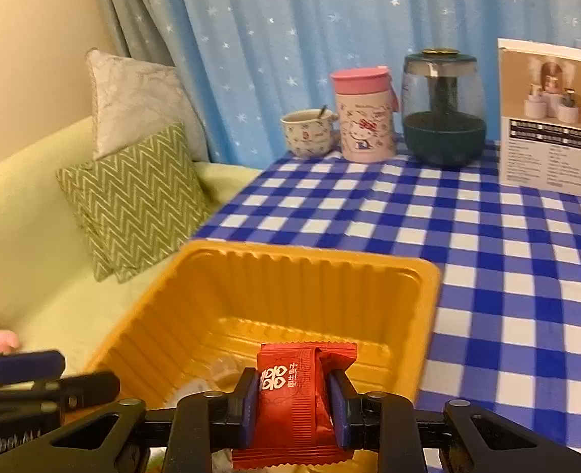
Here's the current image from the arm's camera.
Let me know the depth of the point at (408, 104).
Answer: 51.2 centimetres.
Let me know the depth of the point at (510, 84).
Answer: 37.3 centimetres.
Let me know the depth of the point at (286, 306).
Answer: 29.7 centimetres.
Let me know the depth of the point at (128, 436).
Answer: 6.8 centimetres.
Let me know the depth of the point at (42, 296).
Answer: 102.0 centimetres.
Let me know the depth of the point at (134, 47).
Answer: 125.8 centimetres.
